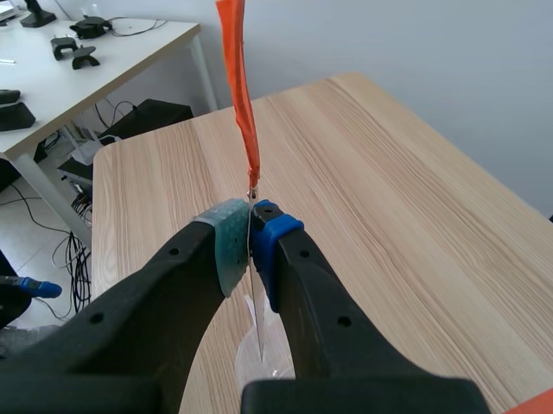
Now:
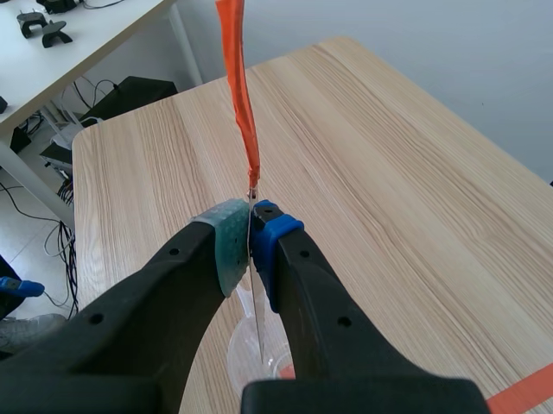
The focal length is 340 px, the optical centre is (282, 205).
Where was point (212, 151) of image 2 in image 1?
[226, 172]
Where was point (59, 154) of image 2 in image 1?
[76, 169]
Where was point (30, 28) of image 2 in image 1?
[62, 51]
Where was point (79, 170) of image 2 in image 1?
[99, 184]
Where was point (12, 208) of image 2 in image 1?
[27, 217]
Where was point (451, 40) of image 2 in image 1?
[456, 80]
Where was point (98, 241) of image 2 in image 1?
[113, 251]
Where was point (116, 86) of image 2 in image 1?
[135, 107]
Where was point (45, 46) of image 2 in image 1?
[74, 68]
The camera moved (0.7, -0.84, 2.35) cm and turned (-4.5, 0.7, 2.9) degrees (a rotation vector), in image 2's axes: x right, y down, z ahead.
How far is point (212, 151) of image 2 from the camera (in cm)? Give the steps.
Same point in image 1: (226, 172)
Lens distortion: small
Without the rotation = (226, 172) rotated by (4.5, -0.7, -2.9) degrees = (219, 148)
Shift in x = 219 - 212 = 7 px, too small to triangulate
Estimated depth ≈ 55.7 cm
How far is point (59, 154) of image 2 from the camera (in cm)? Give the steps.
Same point in image 1: (76, 169)
Lens distortion: small
Without the rotation = (76, 169) rotated by (4.5, -0.7, -2.9) degrees = (66, 152)
Shift in x = 66 - 59 = 7 px, too small to triangulate
Estimated depth ≈ 104.0 cm
